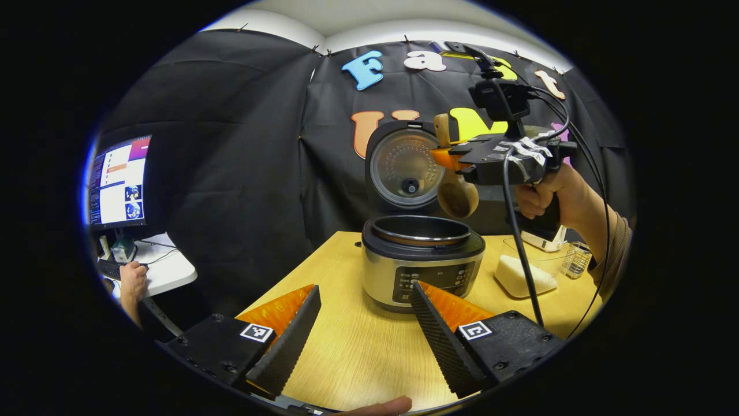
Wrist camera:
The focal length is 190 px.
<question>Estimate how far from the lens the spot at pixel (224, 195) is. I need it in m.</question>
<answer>about 0.562m</answer>
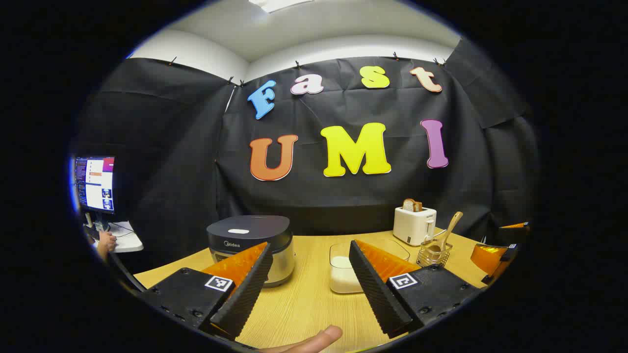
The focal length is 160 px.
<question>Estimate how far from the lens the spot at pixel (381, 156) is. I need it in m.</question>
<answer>about 0.669m</answer>
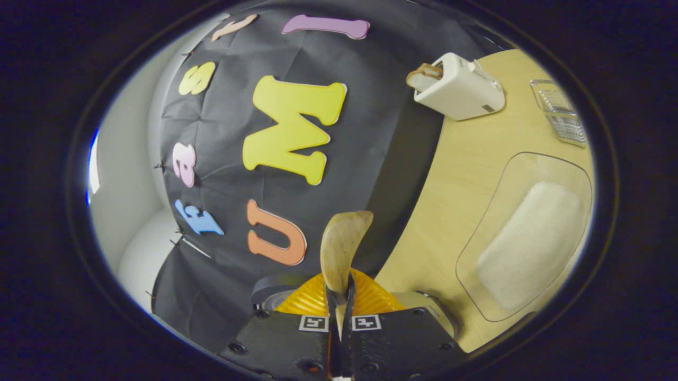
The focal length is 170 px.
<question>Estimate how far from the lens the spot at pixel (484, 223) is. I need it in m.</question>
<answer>about 0.270m</answer>
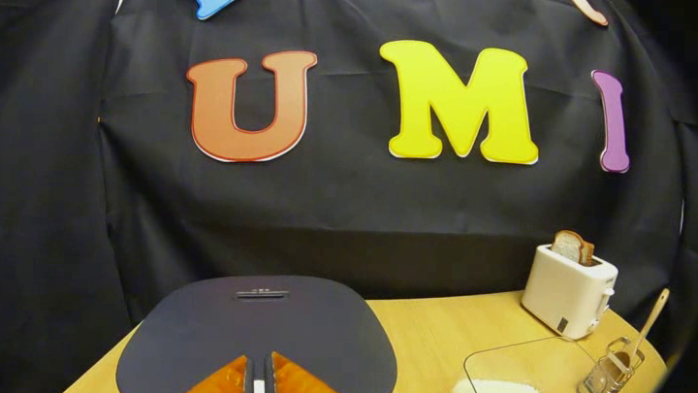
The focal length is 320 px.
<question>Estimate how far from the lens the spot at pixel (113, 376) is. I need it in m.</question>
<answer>about 0.261m</answer>
